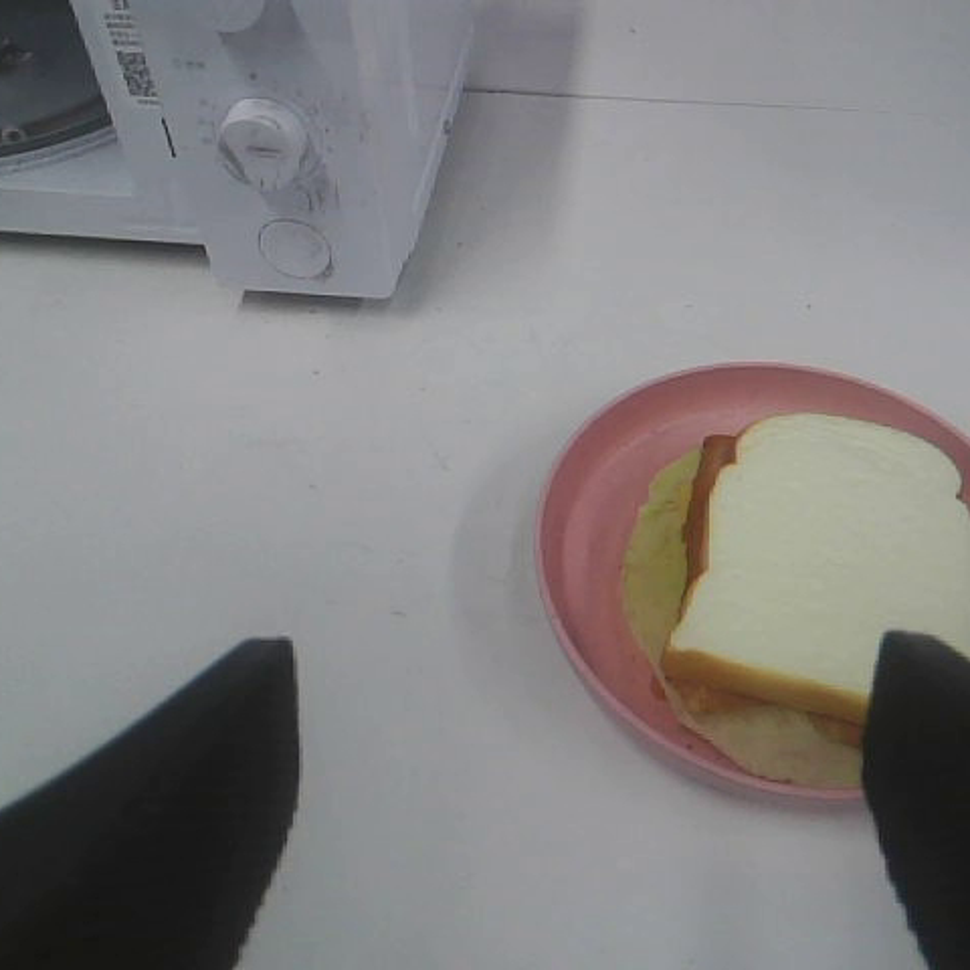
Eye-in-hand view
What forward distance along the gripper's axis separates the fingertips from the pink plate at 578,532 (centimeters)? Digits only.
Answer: 29.6
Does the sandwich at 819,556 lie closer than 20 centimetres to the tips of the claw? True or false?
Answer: False.
